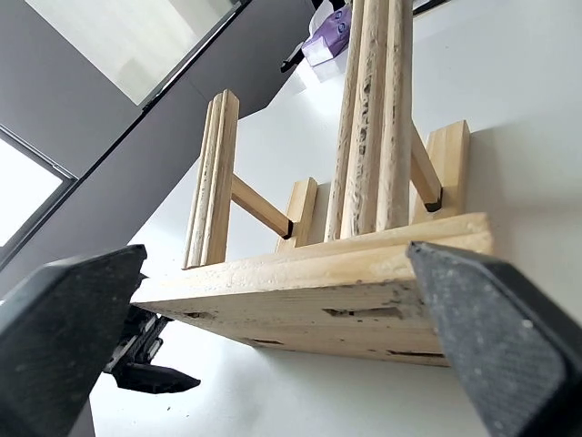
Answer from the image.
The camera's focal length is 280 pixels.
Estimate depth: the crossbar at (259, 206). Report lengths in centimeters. That's 29.5 centimeters.
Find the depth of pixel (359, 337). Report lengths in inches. 6.8 inches.
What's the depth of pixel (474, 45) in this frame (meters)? Pixel (474, 45) sits about 0.370 meters away.
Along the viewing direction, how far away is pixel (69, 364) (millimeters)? About 61 millimeters.
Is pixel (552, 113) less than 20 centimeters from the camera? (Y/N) N
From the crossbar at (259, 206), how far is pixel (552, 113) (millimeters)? Best guess: 282 millimeters.
